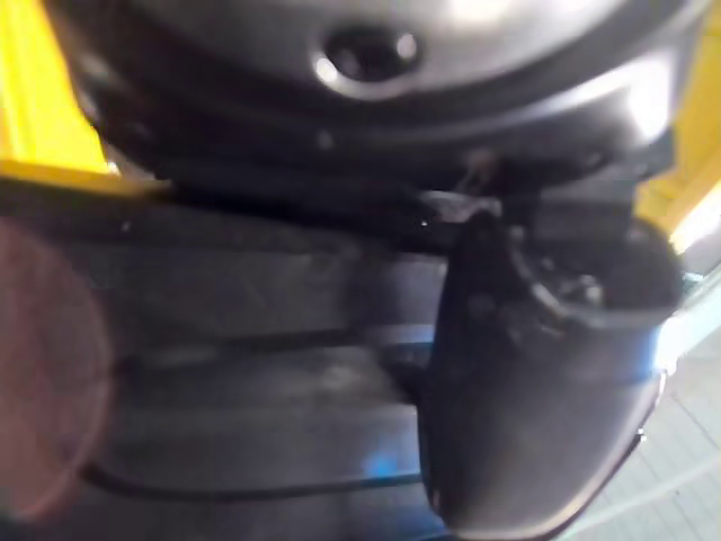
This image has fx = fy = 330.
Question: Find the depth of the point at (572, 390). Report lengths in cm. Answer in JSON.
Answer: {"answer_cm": 4.5}

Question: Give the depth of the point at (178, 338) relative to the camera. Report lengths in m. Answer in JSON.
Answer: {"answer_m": 0.064}

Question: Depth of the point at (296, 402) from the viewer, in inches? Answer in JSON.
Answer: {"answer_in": 2.8}

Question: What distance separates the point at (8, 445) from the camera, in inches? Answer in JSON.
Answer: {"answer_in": 2.4}

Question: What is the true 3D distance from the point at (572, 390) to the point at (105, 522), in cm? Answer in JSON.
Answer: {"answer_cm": 9.4}

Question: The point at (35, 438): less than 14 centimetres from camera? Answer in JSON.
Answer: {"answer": true}

